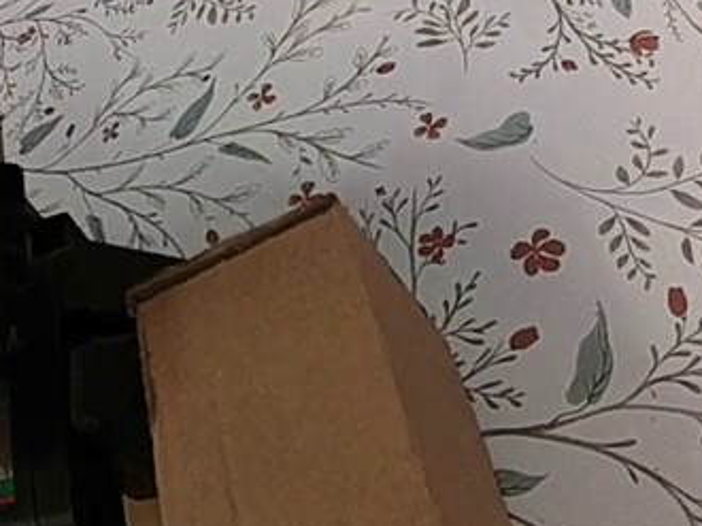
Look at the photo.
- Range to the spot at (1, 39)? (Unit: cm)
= 44.6
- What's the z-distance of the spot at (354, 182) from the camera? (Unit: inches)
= 10.7
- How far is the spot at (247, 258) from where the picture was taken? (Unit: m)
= 0.141
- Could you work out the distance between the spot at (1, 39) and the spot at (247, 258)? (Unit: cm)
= 40.7
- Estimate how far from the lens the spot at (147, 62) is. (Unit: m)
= 0.357
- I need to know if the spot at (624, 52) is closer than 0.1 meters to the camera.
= No
